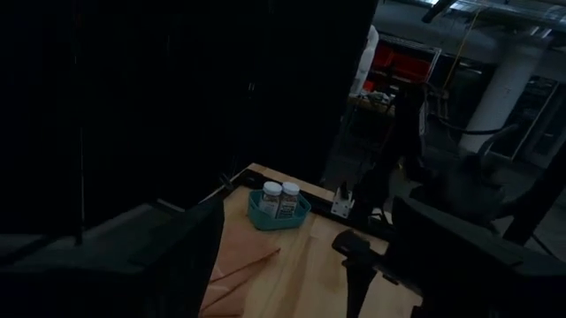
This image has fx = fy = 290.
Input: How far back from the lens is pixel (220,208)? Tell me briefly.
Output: Around 0.103 m.
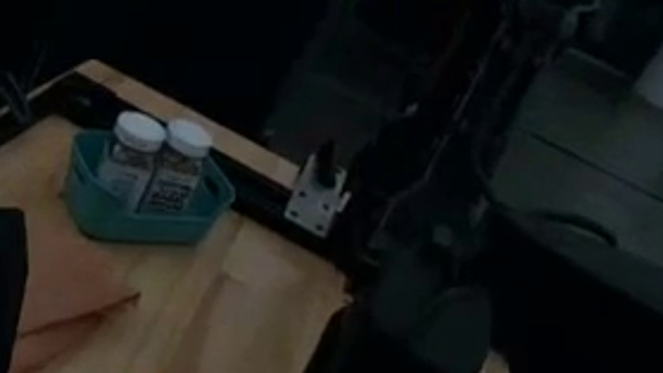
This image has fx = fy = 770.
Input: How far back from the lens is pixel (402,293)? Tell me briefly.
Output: Around 0.383 m.
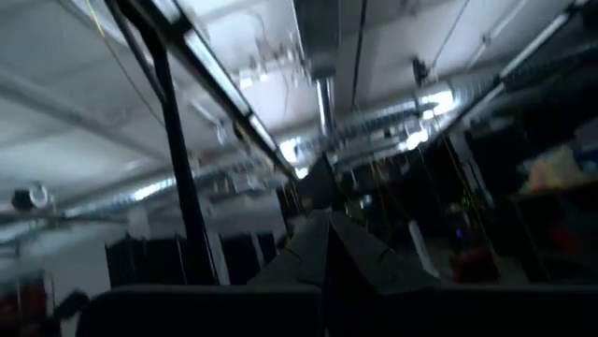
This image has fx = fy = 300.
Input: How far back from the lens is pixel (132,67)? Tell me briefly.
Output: Around 2.210 m.
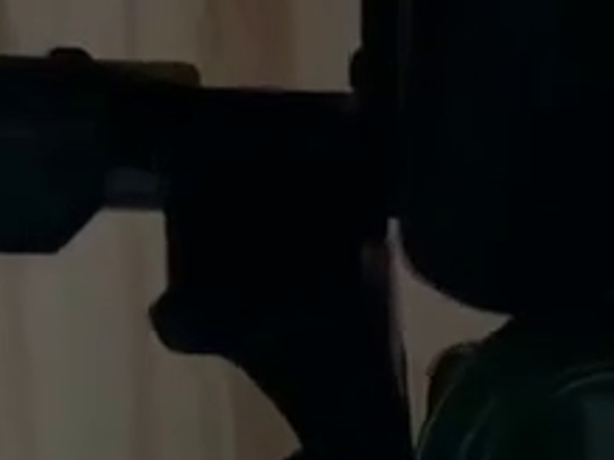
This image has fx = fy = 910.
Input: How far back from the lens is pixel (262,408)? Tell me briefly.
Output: Around 0.262 m.
